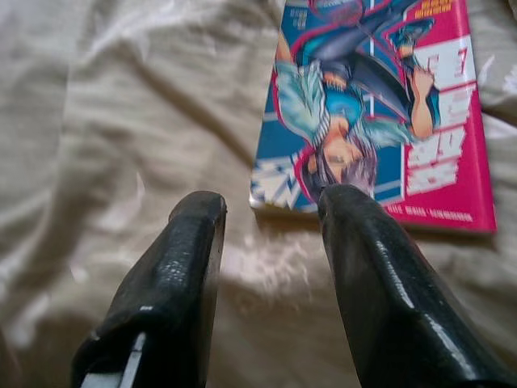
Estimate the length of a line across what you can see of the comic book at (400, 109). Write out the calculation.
Physical span ≈ 14.2 cm
Edge pixels: (267, 96), (480, 117)
Span in the image = √((480 - 267)² + (117 - 96)²) = 214 px
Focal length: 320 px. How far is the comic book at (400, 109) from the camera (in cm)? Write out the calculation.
Distance = focal length × physical span / span in the image = 320 × 14.2 / 214 = 21.2 cm
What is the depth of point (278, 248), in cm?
19.3
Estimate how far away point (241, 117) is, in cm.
23.6
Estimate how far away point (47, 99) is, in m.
0.270
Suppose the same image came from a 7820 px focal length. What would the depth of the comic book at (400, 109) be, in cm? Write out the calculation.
Distance = focal length × physical span / span in the image = 7820 × 14.2 / 214 = 518.9 cm
